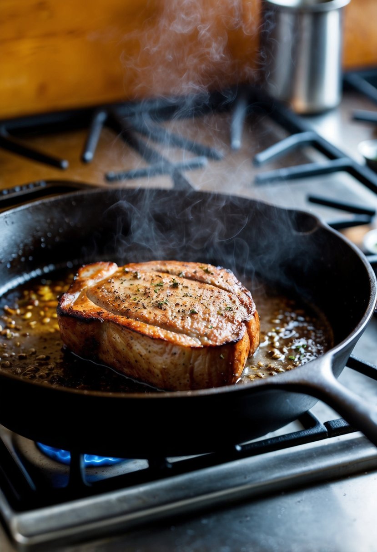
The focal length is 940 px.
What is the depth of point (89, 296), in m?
0.63
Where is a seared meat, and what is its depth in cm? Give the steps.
Location: (162, 322)
Opposite edges: (57, 307), (258, 337)
Apparent span = √((258 − 57)² + (337 − 307)²) = 203 px
Actual span ≈ 13.0 cm
Distance from the camera = focal length × actual span ÷ apparent span = 940 × 13.0 ÷ 203 = 60.2 cm
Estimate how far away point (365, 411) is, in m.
0.48
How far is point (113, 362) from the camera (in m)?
0.61
